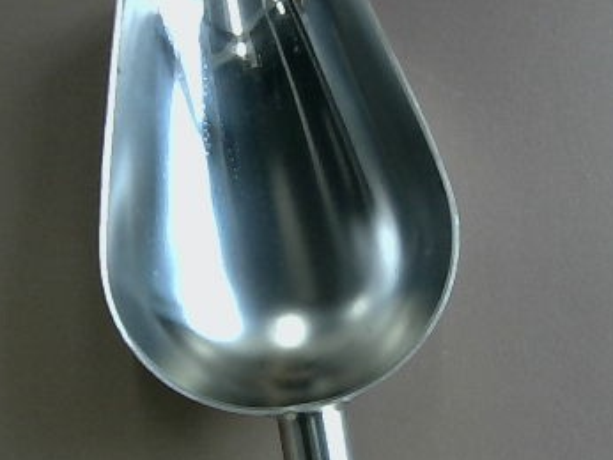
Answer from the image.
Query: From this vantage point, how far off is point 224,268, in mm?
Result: 243 mm
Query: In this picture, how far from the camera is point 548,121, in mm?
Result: 264 mm
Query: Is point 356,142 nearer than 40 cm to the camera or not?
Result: Yep
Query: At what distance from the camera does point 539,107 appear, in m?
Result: 0.264 m
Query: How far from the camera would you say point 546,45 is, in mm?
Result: 266 mm
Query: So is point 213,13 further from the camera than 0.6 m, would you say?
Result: Nope
